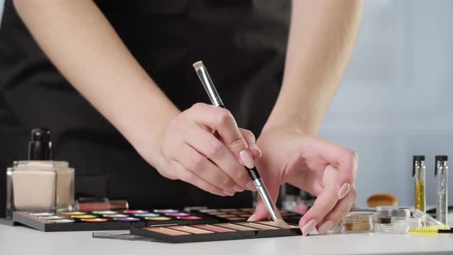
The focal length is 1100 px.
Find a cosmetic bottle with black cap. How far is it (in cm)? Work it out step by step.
Location: (40, 179)
Edge pixels: (35, 210), (46, 128)
Apparent size = √((46 − 35)² + (210 − 128)²) = 83 px
Actual size ≈ 8.7 cm
Depth = focal length × actual size / apparent size = 1100 × 8.7 / 83 = 115.3 cm
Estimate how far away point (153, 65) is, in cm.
132.3
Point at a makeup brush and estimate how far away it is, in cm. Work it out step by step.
Location: (253, 170)
Edge pixels: (196, 63), (279, 221)
Apparent size = √((279 − 196)² + (221 − 63)²) = 178 px
Actual size ≈ 17.1 cm
Depth = focal length × actual size / apparent size = 1100 × 17.1 / 178 = 105.7 cm
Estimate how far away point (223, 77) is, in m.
1.331
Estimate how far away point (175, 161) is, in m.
1.073
